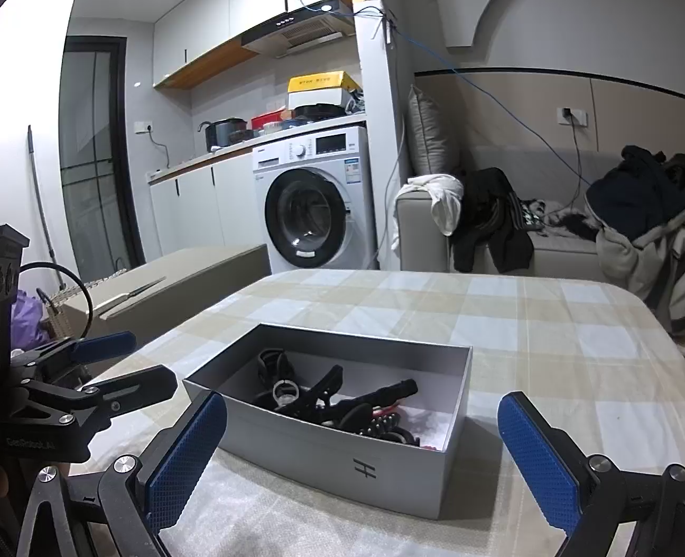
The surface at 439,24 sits 139.5 centimeters from the camera.
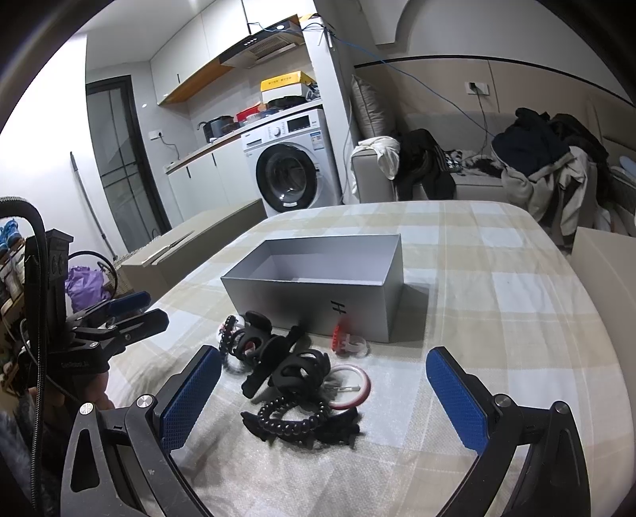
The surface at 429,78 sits 119.6 centimeters from the camera.
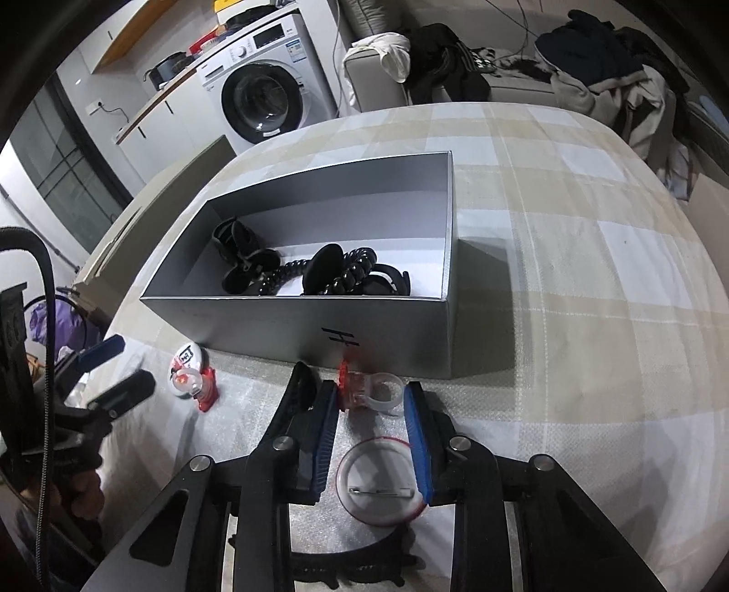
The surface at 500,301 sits 14.4 centimeters from the camera.
